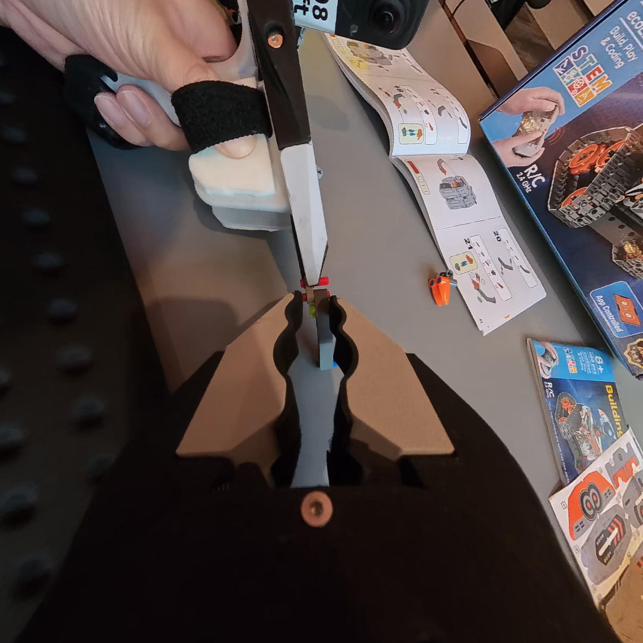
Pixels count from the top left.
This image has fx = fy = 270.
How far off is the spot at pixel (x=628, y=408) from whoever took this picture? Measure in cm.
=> 29.0 cm
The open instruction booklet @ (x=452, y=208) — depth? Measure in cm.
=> 26.0 cm
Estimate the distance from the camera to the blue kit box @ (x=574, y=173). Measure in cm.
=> 26.4 cm
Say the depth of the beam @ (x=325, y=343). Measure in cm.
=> 15.2 cm
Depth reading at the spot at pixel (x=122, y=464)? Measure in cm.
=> 6.2 cm
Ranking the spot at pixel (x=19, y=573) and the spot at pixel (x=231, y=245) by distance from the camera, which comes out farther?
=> The spot at pixel (x=231, y=245)
